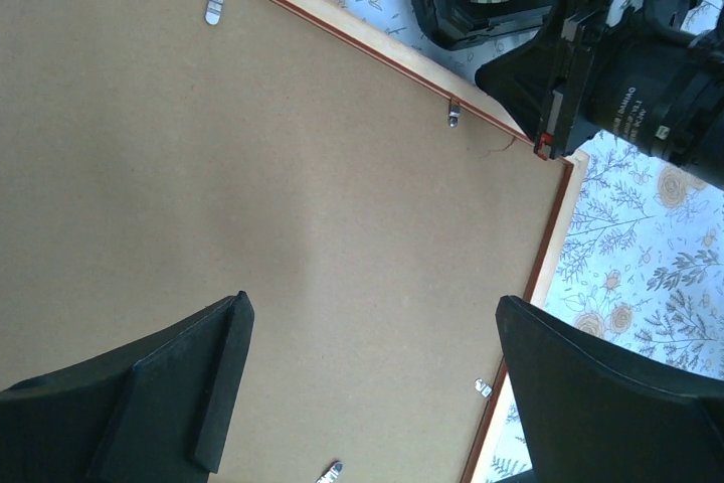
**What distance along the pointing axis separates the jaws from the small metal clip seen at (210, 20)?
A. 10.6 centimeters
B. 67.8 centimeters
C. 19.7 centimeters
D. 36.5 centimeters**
C. 19.7 centimeters

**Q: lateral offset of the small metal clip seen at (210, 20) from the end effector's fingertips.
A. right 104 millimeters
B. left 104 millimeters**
B. left 104 millimeters

